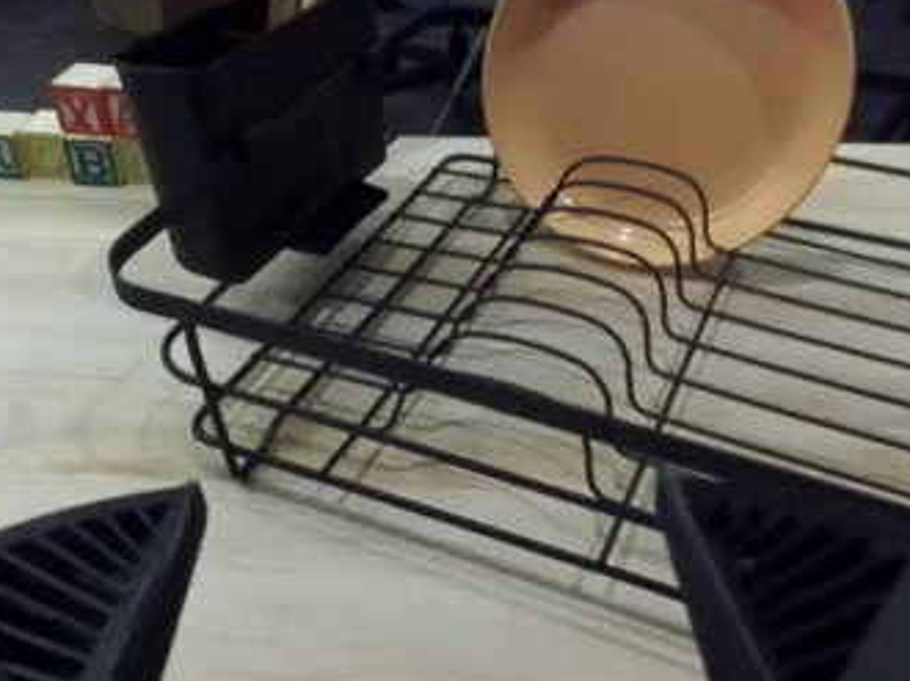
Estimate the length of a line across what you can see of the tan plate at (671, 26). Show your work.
True size ≈ 17.6 cm
Edge pixels: (483, 92), (850, 92)
Size in pixels = 850 - 483 = 367 px
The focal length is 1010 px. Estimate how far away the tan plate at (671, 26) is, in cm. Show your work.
Depth = focal length * true size / size in pixels = 1010 * 17.6 / 367 = 48.4 cm
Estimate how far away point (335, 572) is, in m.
0.37
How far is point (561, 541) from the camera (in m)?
0.38
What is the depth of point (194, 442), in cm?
42.7
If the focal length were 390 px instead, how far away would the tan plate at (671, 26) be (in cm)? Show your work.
Depth = focal length * true size / size in pixels = 390 * 17.6 / 367 = 18.7 cm
